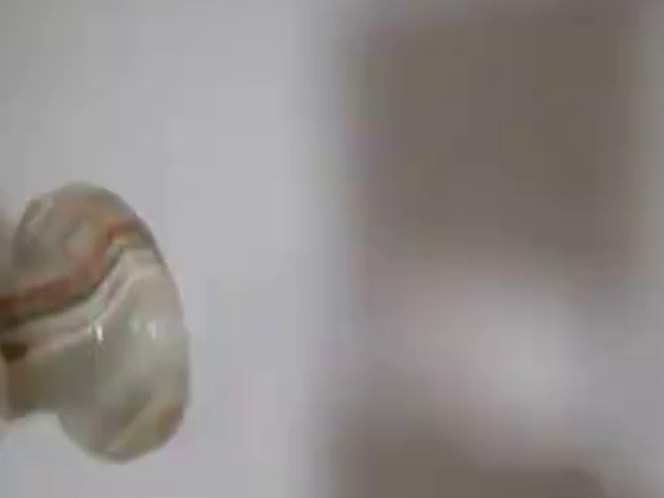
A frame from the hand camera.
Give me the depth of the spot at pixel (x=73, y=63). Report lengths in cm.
16.2 centimetres or so.
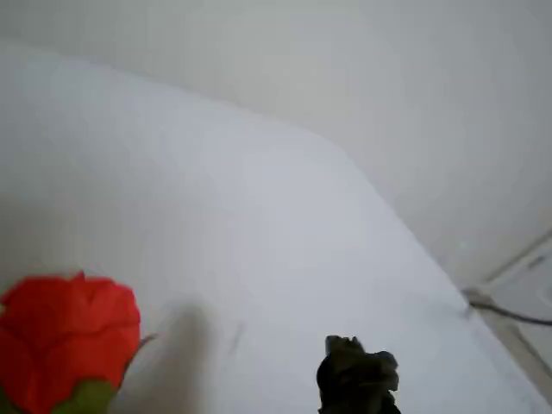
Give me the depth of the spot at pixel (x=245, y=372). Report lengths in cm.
15.2 centimetres or so.
